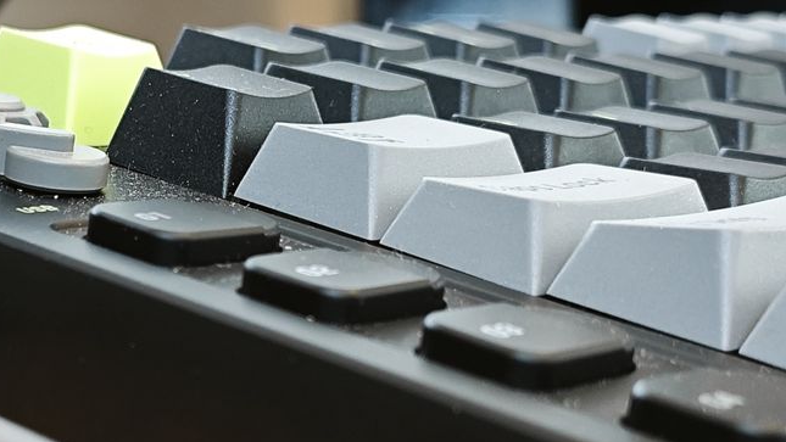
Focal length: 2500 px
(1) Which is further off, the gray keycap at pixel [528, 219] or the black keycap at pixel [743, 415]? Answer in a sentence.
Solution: Between the gray keycap at pixel [528, 219] and the black keycap at pixel [743, 415], the object deeper in the scene is the gray keycap.
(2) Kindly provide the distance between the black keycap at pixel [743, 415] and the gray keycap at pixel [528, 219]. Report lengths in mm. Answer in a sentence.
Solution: From the black keycap at pixel [743, 415] to the gray keycap at pixel [528, 219] it is 41 mm.
